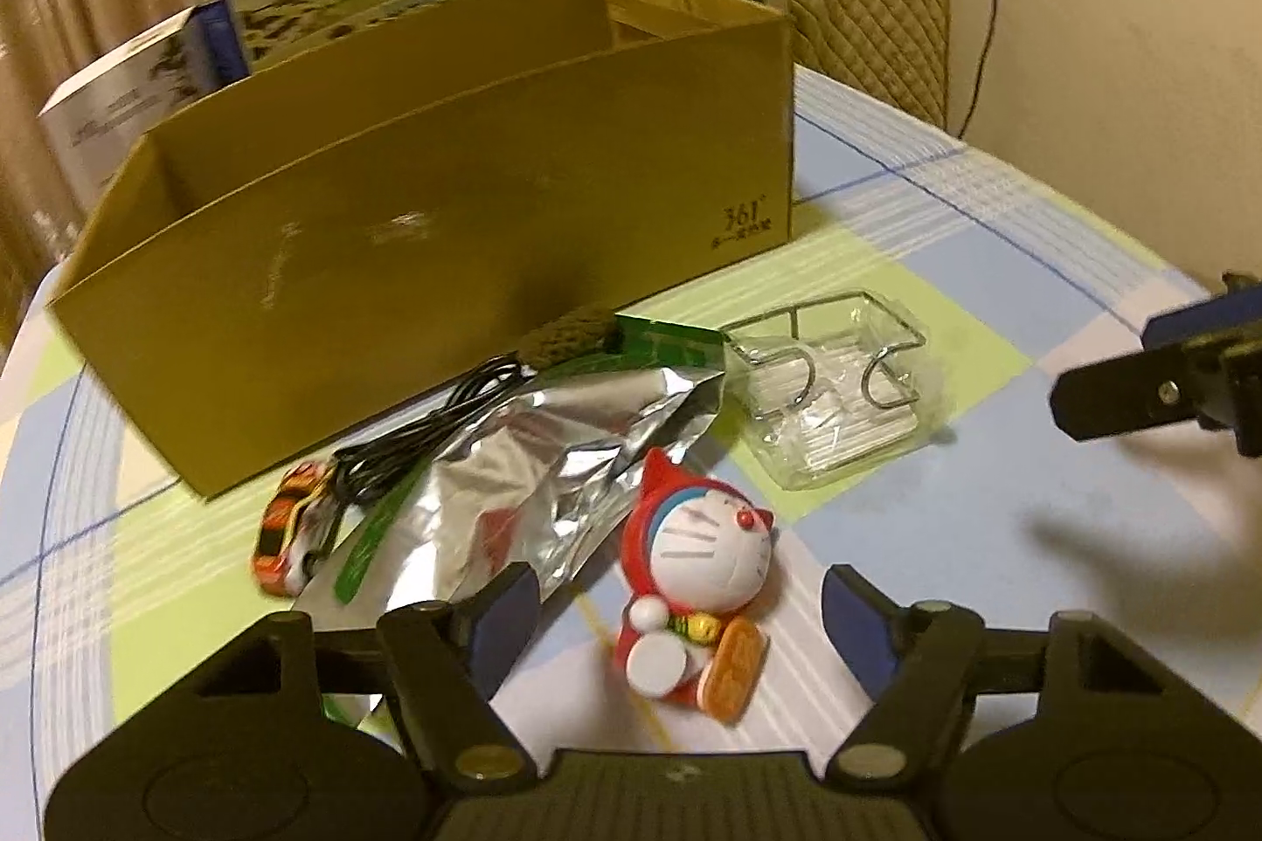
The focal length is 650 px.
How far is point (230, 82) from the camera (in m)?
0.350
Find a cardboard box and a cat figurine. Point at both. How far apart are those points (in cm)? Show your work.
Cardboard box: at (361, 220), depth ~ 21.3 cm
Cat figurine: at (696, 548), depth ~ 17.7 cm
Offset across the image ~ 16.4 cm
Depth offset = 21.3 - 17.7 = 3.6 cm
Distance = sqrt(offset across the image**2 + depth offset**2) = sqrt(16.4**2 + 3.6**2) = 16.8 cm
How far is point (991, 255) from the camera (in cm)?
33.0
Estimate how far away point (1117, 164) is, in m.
0.712
